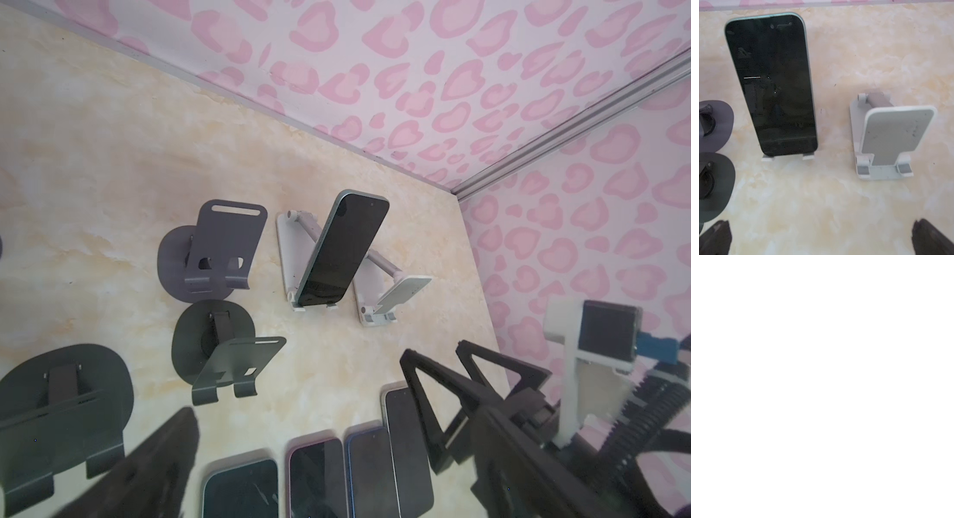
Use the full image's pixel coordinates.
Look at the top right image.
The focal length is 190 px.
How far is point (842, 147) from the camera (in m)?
0.261
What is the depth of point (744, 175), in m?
0.253
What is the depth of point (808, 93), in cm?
19.4
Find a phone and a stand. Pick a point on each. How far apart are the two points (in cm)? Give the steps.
Phone: pixel (771, 85), depth ≈ 18.9 cm
Stand: pixel (767, 158), depth ≈ 23.7 cm
Offset in the image plane ≈ 7.8 cm
Depth offset = 23.7 − 18.9 = 4.8 cm
Straight-line distance = √(offset in the image plane² + depth offset²) = √(7.8² + 4.8²) = 9.2 cm
